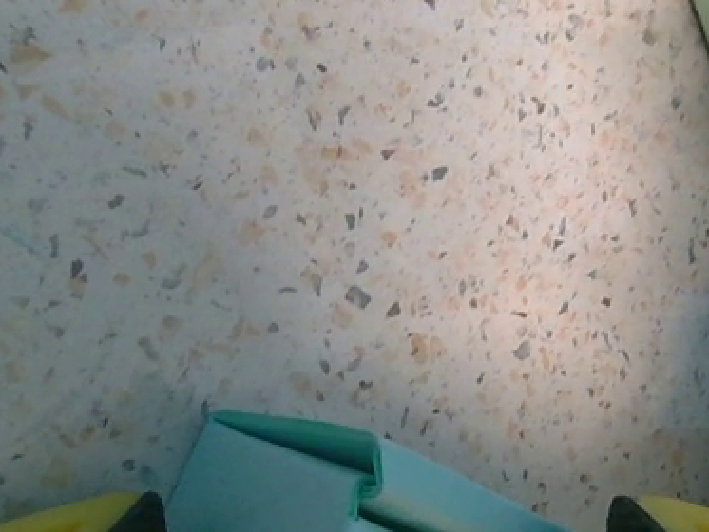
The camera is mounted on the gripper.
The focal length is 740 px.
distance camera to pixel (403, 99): 12.9 cm
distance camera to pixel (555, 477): 15.0 cm
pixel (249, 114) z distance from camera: 11.3 cm
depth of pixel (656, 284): 17.0 cm
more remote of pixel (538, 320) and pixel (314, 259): Pixel (538, 320)
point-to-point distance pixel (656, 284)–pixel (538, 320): 4.0 cm
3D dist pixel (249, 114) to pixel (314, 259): 2.5 cm
